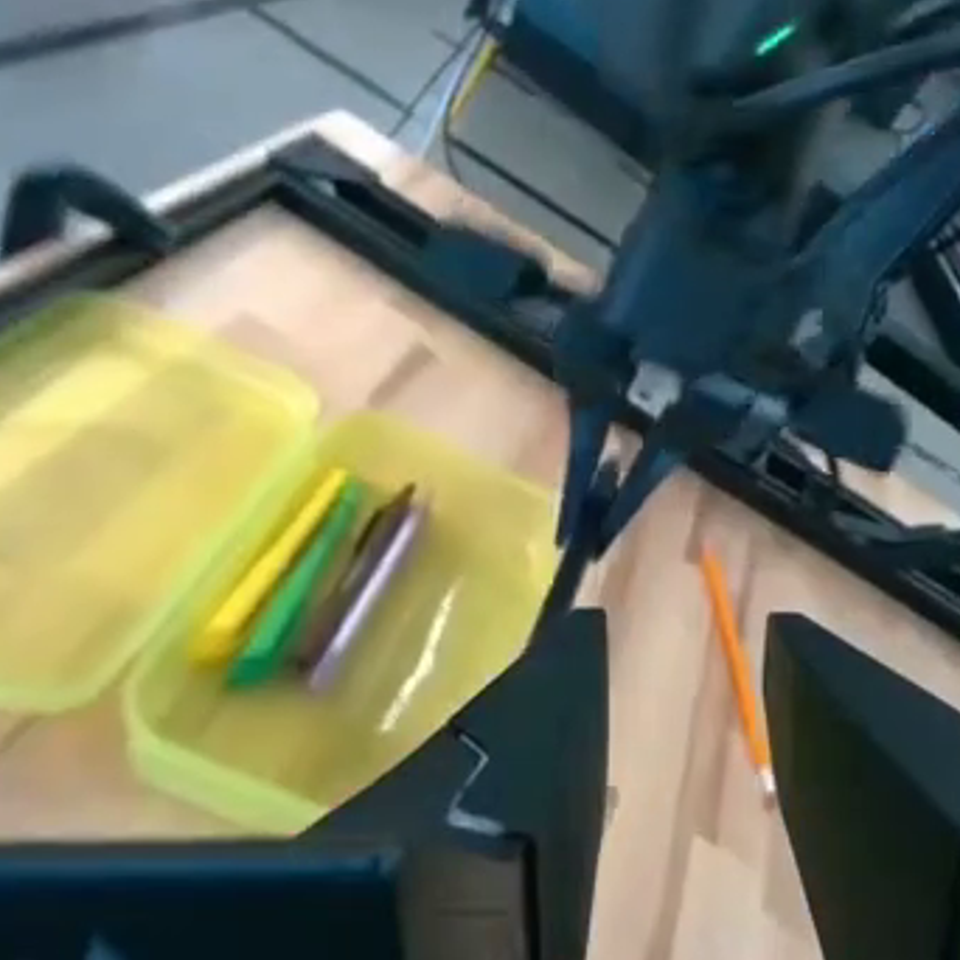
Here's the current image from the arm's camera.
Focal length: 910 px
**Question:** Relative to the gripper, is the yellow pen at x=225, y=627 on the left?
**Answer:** Yes

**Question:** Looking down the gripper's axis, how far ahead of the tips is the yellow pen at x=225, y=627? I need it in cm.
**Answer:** 24.3 centimeters

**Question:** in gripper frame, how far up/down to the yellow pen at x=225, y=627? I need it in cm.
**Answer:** Down: 12.9 centimeters

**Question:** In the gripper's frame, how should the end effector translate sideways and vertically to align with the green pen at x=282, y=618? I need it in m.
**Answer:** Left: 0.152 meters / down: 0.132 meters

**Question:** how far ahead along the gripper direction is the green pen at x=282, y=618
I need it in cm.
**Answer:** 25.5 centimeters

